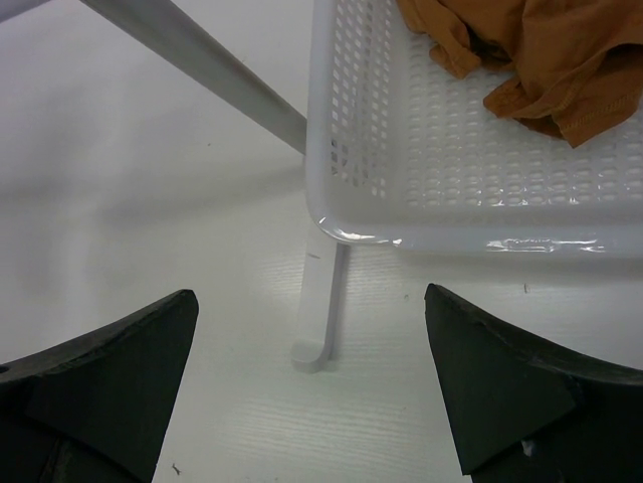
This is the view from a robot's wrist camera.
Operator: What is the depth gap between the gripper fingertips and the cloth located at 573,50, along the approach direction only? Tell me briefly.
Robot: The cloth located at 573,50: 17.1 centimetres.
Operator: Relative to the gripper, how far over to the left or right is the cloth located at 573,50? Tell me briefly.
Robot: For the cloth located at 573,50: 16.4 centimetres right.
Operator: how far do I still have to push forward to be even with the basket located at 414,168
Tell me briefly.
Robot: 19.5 centimetres in the pointing direction.
Operator: For the basket located at 414,168, what's the left/right correction for the gripper? Tell me briefly.
Robot: About 8.6 centimetres right, I think.
